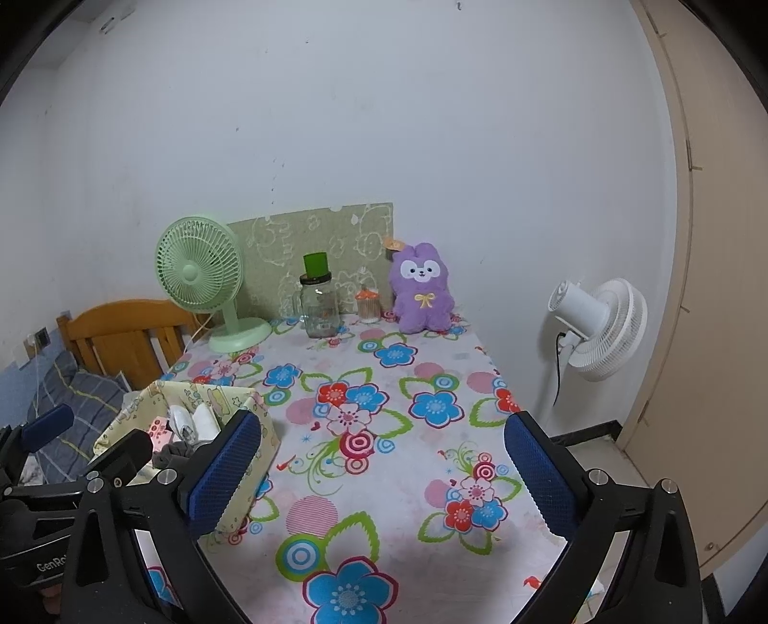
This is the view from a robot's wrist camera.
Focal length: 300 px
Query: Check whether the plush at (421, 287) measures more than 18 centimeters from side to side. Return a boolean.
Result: False
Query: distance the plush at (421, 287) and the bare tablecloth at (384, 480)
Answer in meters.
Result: About 0.435 meters
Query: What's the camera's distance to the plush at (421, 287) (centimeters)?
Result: About 64.5 centimeters
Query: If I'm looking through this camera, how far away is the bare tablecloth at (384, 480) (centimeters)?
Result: About 31.2 centimeters
